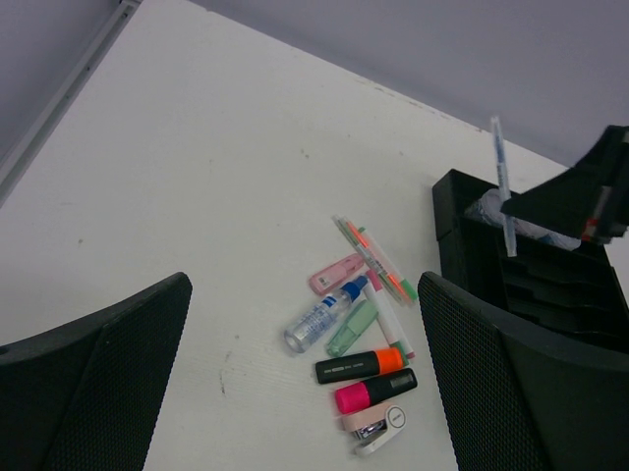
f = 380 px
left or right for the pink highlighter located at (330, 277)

right

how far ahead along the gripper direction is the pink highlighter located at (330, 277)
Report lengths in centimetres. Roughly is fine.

20

